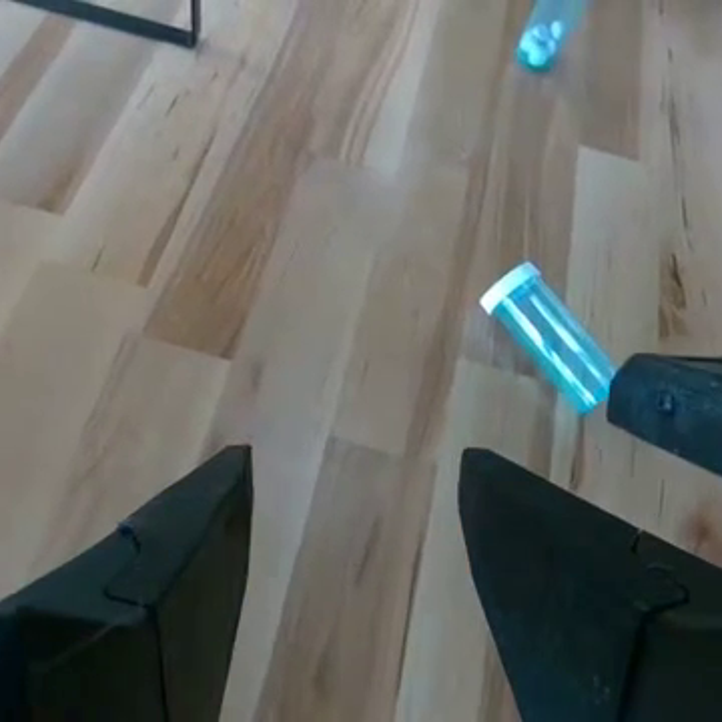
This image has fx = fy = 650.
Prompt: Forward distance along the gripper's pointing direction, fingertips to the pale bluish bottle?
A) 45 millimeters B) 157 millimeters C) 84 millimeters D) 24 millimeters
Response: B

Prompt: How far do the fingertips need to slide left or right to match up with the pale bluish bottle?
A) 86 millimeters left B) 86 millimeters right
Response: B

